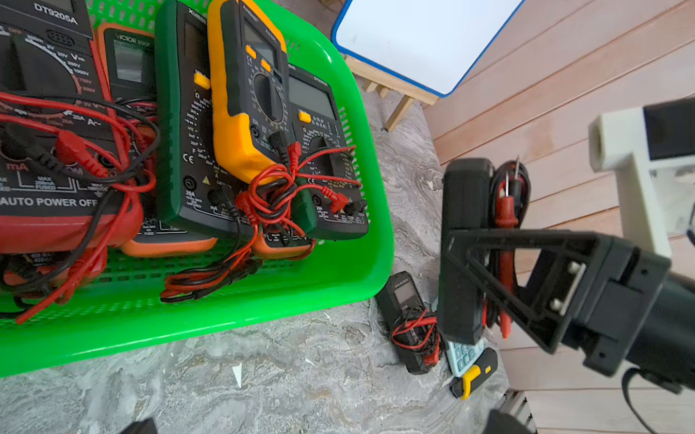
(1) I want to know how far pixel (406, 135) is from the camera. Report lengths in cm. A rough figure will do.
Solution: The camera is 66 centimeters from pixel (406, 135).
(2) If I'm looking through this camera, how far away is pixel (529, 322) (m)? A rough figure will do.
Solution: The camera is 0.21 meters from pixel (529, 322).
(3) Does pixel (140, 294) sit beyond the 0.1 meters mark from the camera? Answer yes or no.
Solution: yes
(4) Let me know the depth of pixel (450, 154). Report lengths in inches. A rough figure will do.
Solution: Estimated at 30 inches.
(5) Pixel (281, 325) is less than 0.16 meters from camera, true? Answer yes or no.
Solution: no
